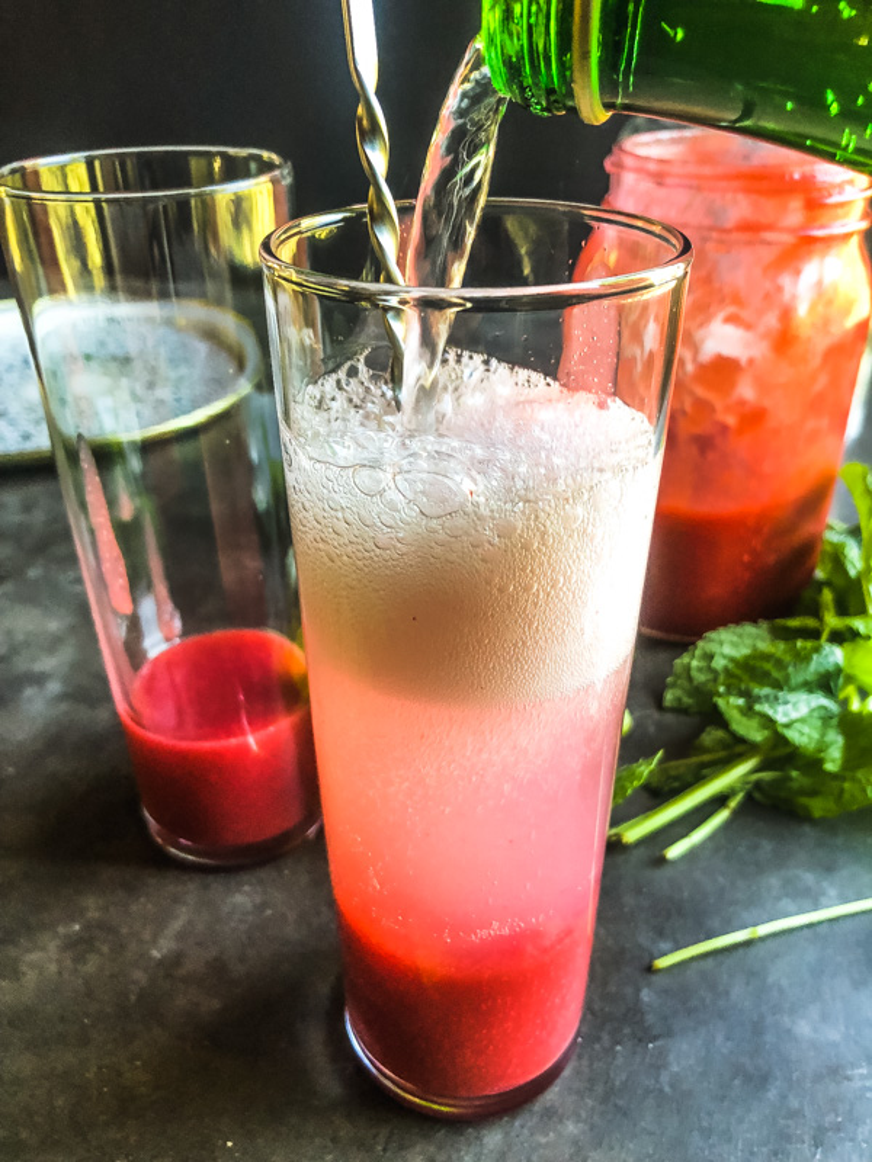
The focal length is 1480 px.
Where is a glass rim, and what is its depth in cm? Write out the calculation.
Location: (484, 294)
Edge pixels: (263, 265), (691, 259)
Apparent size = √((691 - 263)² + (265 - 259)²) = 428 px
Physical size ≈ 6.8 cm
Distance from the camera = focal length · physical size / apparent size = 1480 · 6.8 / 428 = 23.5 cm
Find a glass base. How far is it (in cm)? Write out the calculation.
Location: (449, 1101)
Edge pixels: (368, 1072), (539, 1093)
Apparent size = √((539 - 368)² + (1093 - 1072)²) = 172 px
Physical size ≈ 3.4 cm
Distance from the camera = focal length · physical size / apparent size = 1480 · 3.4 / 172 = 29.3 cm
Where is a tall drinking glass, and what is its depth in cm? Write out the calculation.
Location: (473, 616)
Edge pixels: (451, 1110), (494, 202)
Apparent size = √((494 - 451)² + (1110 - 202)²) = 909 px
Physical size ≈ 15.8 cm
Distance from the camera = focal length · physical size / apparent size = 1480 · 15.8 / 909 = 25.7 cm
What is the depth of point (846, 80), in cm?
24.9
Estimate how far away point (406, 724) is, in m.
0.256
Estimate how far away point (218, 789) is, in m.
0.347
